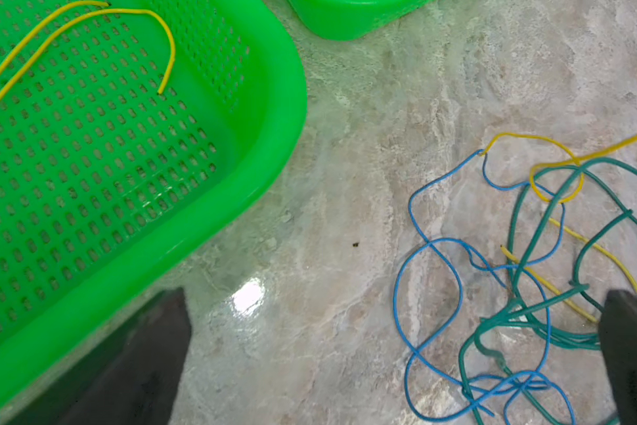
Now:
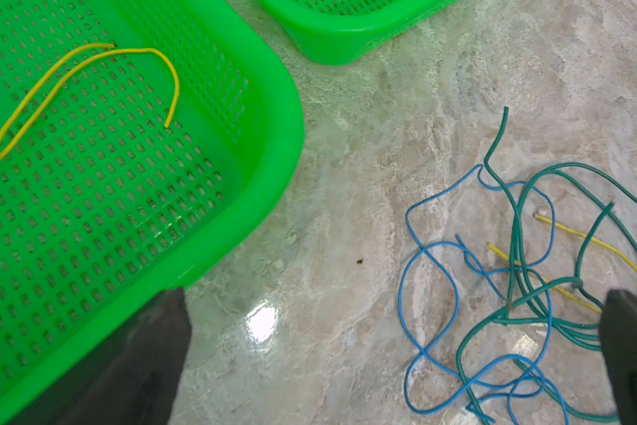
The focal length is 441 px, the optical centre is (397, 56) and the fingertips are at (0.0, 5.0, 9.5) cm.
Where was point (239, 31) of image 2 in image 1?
out of view
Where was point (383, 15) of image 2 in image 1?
out of view
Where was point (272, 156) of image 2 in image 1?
[271, 131]
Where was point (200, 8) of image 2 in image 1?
out of view
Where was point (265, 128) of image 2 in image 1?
[265, 101]
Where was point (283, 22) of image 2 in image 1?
out of view
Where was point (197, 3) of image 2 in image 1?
out of view
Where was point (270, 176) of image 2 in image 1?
[268, 152]
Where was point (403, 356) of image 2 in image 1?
[397, 344]
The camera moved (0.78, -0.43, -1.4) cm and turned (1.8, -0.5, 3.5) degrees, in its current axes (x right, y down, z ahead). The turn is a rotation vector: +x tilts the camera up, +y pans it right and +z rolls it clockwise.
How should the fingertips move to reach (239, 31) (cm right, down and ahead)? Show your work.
In image 1: out of view, so can't triangulate
Depth ≈ 24.8 cm
Right of the camera = (x - centre x) * depth / focal length = (239 - 397) * 24.8 / 441 = -8.9 cm
Down from the camera = (y - centre y) * depth / focal length = (31 - 56) * 24.8 / 441 = -1.4 cm
Offset = (right, down, depth) - fingertips = (-8.9, -1.4, 24.8) - (0.0, 5.0, 9.5) = (-8.9, -6.4, 15.3) cm
If I closed now, would that point be between the fingertips? no
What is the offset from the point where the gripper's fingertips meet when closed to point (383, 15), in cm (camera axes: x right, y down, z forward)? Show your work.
In image 1: out of view, so can't triangulate
Depth ≈ 27.4 cm
Right of the camera ≈ -0.8 cm
Down from the camera ≈ -2.4 cm
Offset = (right, down, depth) - fingertips = (-0.8, -2.4, 27.4) - (0.0, 5.0, 9.5) = (-0.8, -7.4, 17.9) cm
If I closed now, would that point be between the fingertips? no
